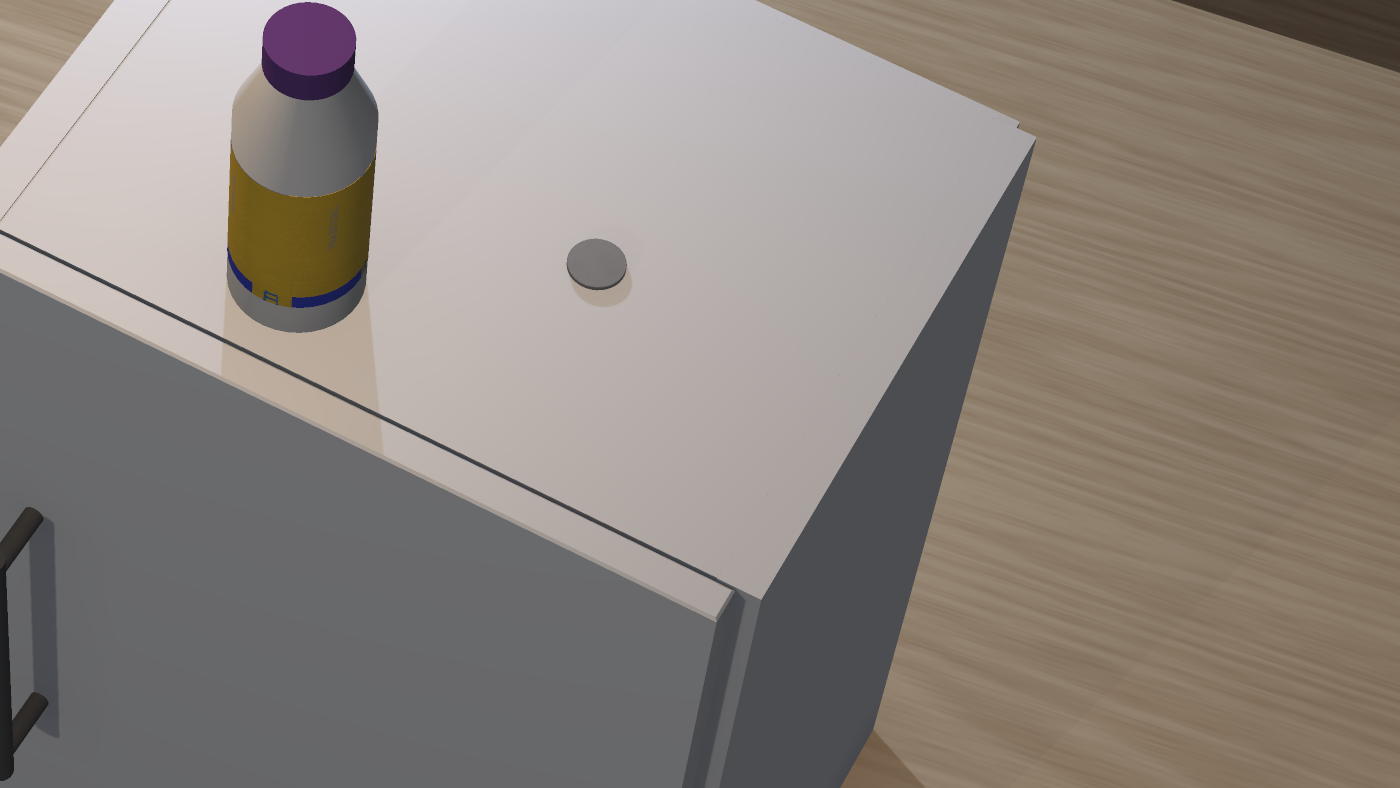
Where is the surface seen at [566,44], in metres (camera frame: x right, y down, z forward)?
(-0.048, -0.126, 1.619)

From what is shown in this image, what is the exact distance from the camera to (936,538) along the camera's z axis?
6.662 ft

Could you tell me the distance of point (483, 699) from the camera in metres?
1.60

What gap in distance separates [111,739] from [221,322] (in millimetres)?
288

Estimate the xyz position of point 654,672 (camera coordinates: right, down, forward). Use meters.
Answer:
(-0.016, 0.095, 1.534)

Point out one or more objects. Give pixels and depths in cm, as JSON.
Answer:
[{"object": "bottle", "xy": [302, 174], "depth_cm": 146.2}]

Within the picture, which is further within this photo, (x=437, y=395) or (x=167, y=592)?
(x=167, y=592)

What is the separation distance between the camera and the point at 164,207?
1.56m

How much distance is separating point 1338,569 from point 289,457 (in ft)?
2.18

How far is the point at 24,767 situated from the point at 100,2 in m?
0.47

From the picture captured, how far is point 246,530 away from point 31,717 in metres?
0.21

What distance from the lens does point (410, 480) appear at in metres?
1.51

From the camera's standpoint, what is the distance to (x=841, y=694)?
181.1cm

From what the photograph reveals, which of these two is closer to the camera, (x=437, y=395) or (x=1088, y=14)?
(x=437, y=395)

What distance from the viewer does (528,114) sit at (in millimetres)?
1600

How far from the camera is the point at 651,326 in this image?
155.4 centimetres

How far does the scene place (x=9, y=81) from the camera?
211.9 cm

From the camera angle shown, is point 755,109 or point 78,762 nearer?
point 755,109
